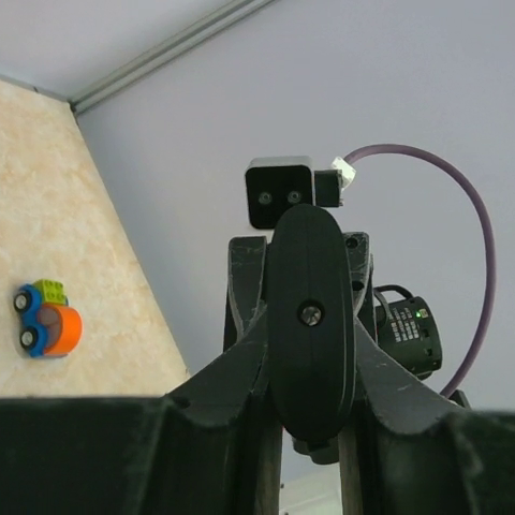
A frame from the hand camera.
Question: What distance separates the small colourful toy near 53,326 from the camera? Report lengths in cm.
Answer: 56.3 cm

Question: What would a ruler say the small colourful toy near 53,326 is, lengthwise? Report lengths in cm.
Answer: 10.0 cm

